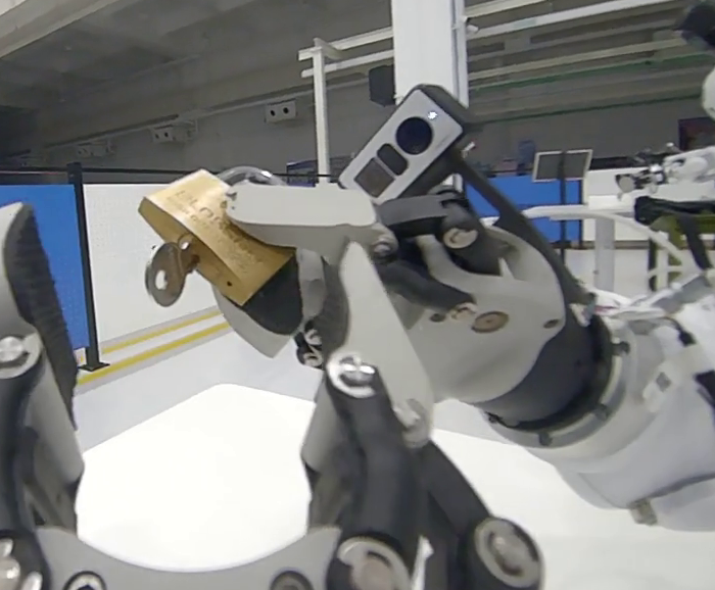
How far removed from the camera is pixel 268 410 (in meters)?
0.697

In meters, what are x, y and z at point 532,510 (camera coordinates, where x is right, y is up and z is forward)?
(0.156, -0.197, 0.520)

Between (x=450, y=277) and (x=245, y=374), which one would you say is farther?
(x=245, y=374)

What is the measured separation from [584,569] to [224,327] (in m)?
3.141

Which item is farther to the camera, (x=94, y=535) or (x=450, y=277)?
(x=94, y=535)

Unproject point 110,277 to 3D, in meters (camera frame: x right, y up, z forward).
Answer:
(-1.386, 0.089, 2.577)

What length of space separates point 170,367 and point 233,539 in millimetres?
2318

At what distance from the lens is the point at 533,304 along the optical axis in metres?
0.272

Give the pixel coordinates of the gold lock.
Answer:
[215, 243]

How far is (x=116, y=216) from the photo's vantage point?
2.583 metres

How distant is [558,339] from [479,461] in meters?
0.351

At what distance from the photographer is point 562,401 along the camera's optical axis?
0.308 metres

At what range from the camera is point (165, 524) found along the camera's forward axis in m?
0.441

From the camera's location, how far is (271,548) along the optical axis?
43.0 centimetres

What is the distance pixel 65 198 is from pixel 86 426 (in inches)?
47.58

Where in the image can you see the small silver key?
(165,276)

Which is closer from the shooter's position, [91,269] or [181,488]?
[181,488]

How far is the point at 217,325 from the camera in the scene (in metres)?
3.405

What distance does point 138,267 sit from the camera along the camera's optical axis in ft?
9.145
